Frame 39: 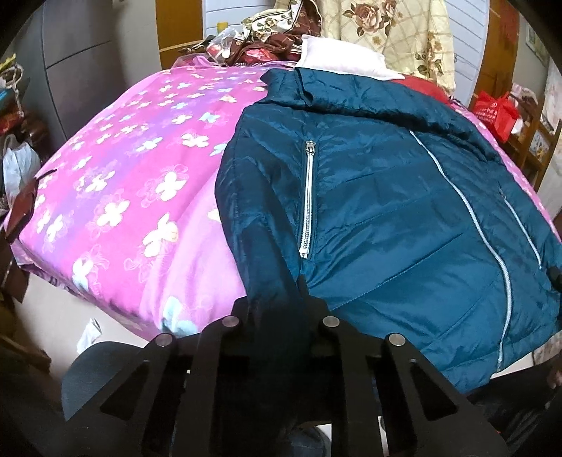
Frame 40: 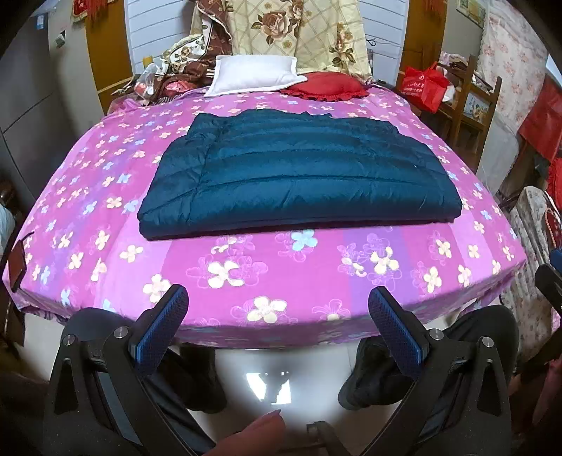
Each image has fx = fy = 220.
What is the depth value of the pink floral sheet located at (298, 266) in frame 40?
277 millimeters

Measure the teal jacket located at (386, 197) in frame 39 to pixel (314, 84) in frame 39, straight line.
246 millimeters

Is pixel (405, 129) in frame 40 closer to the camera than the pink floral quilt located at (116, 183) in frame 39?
no

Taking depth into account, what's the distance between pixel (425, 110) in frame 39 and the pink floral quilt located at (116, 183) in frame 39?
484 millimeters

